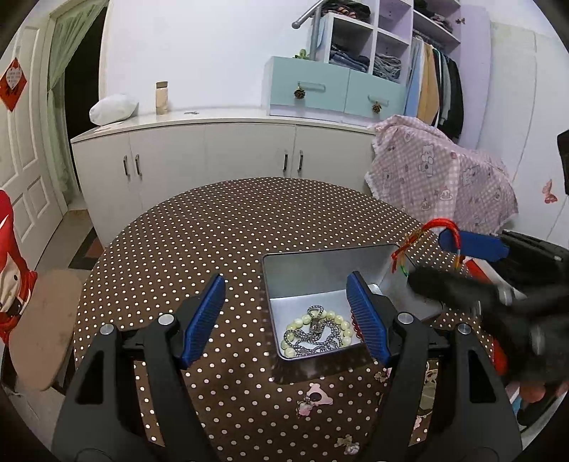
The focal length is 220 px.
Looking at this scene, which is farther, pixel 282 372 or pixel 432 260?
pixel 432 260

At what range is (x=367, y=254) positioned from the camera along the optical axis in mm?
205

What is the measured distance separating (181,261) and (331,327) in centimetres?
18.6

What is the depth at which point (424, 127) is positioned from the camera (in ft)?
2.925

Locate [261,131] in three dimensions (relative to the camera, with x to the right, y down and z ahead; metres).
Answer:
(-0.101, -0.368, 0.865)

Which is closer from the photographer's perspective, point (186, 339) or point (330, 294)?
point (186, 339)

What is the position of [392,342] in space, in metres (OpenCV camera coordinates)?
(0.038, 0.044, 0.063)

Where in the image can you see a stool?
(39, 327)

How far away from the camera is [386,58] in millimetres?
871

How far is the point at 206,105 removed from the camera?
1.133 m

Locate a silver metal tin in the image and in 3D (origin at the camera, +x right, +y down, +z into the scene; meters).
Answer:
(320, 263), at (0.031, 0.040, 0.197)

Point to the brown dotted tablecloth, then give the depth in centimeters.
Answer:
(221, 242), 28.2 centimeters

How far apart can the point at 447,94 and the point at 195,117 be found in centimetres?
138.1

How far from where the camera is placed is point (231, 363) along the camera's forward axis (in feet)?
0.502

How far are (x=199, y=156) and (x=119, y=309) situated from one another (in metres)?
0.810

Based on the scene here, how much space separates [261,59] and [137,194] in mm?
1010

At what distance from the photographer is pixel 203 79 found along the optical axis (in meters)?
1.037

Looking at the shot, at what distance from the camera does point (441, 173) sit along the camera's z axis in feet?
2.183

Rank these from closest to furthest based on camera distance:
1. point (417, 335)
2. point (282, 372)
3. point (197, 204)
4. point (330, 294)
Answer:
point (417, 335), point (282, 372), point (330, 294), point (197, 204)

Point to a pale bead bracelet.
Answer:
[302,322]

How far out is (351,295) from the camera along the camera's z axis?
0.346ft
